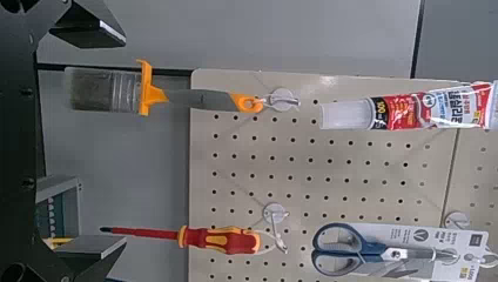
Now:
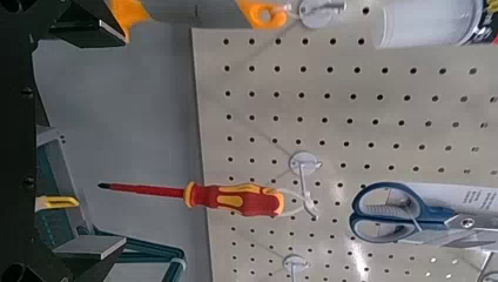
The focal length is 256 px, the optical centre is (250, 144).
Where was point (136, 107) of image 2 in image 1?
[134, 164]
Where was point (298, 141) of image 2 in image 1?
[270, 194]
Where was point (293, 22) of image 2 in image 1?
[265, 107]
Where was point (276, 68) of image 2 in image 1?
[253, 137]
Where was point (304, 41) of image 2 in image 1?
[274, 119]
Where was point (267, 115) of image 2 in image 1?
[245, 173]
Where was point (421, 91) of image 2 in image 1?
[357, 157]
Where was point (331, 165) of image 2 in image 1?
[297, 214]
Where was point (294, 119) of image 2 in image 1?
[266, 176]
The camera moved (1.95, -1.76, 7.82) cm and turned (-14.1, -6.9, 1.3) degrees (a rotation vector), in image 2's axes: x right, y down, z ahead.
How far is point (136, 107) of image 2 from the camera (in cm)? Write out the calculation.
Match in image 1: (134, 164)
Lens distortion: small
With the camera's turn undone = (134, 164) rotated by (14.1, 6.9, -1.3) degrees = (168, 103)
Parallax in x = 168 - 136 = 32 px
Pixels from centre = 168 - 250 = -82 px
Depth = (focal length · move right - pixels from centre · move ahead) / parallax = (256 · 1.95 - (-82) · 7.82) / 32 = (499.2 - (-641.24)) / 32 = 1140.44 / 32 = 35.6 cm
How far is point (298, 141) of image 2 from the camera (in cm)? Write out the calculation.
Match in image 1: (270, 194)
Lens distortion: small
With the camera's turn undone = (270, 194) rotated by (14.1, 6.9, -1.3) degrees = (301, 130)
Parallax in y = 130 - 141 = -11 px
Pixels from centre = 130 - 144 = -14 px
Depth = (focal length · move down - pixels from centre · move ahead) / parallax = (256 · (-1.76) - (-14) · 7.82) / (-11) = (-450.56 - (-109.48)) / (-11) = -341.08 / (-11) = 31.0 cm
